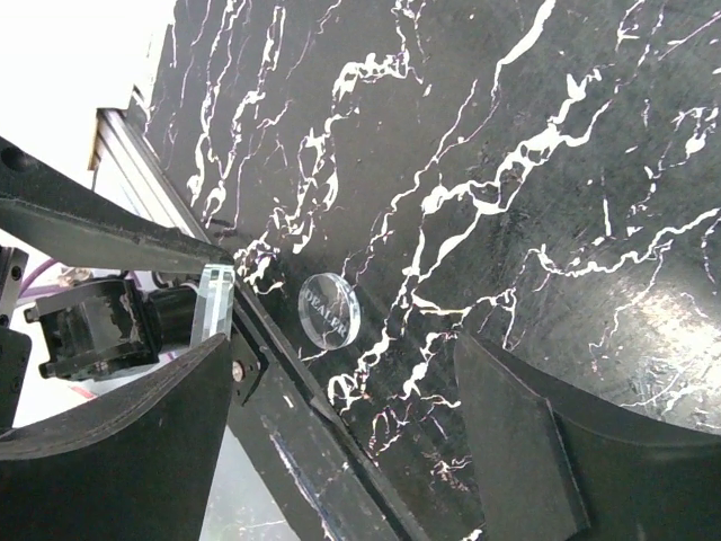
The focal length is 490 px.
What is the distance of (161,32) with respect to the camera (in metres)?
0.49

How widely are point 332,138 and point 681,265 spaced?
8.85 inches

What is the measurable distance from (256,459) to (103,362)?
180 mm

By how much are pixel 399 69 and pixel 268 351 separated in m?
0.27

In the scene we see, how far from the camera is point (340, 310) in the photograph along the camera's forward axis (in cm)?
35.5

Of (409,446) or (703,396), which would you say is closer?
(703,396)

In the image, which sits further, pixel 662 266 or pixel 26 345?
pixel 662 266

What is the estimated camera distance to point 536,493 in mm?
84

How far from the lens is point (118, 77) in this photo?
57.3cm

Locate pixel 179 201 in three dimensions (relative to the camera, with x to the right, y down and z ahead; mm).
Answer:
(-191, -73, 511)

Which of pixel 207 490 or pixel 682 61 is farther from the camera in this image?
pixel 682 61

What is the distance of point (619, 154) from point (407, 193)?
12.2 centimetres

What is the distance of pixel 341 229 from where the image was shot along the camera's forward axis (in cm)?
35.1

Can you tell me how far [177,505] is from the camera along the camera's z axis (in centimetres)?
9.7

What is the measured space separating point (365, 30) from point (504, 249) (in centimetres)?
16.5

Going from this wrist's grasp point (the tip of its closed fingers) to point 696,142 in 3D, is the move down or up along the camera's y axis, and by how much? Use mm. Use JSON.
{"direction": "up", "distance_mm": 73}

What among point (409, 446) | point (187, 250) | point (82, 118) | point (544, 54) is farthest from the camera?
point (82, 118)

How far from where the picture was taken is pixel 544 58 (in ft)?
0.79

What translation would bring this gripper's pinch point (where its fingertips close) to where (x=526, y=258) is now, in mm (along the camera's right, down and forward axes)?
(93, -27, 112)

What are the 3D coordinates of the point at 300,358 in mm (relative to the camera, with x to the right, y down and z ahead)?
(-51, 74, 407)

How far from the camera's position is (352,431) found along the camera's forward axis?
0.37 meters

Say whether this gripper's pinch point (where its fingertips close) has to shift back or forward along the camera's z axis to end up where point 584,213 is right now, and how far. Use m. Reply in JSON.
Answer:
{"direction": "forward", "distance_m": 0.088}

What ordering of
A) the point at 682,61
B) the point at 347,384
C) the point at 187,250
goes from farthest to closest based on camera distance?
the point at 347,384 → the point at 682,61 → the point at 187,250

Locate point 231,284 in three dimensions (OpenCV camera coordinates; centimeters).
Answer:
(-4.7, 0.5, 17.7)

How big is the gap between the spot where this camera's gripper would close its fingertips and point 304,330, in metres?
0.24

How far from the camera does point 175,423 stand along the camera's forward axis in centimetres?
9.6

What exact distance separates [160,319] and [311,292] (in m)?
0.16
